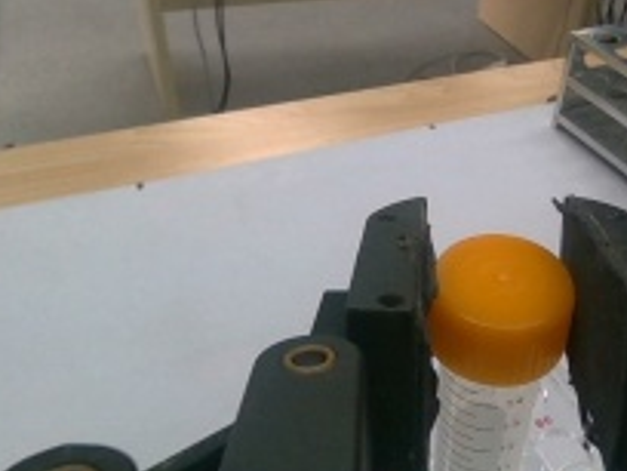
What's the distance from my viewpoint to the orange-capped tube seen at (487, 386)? 9.1 centimeters
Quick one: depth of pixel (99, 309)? 34.5 centimeters
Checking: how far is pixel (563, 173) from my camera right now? 42.4 centimeters
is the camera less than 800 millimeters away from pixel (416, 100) yes
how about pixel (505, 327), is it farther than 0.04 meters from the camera yes
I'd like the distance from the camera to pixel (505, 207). 39.9 centimeters
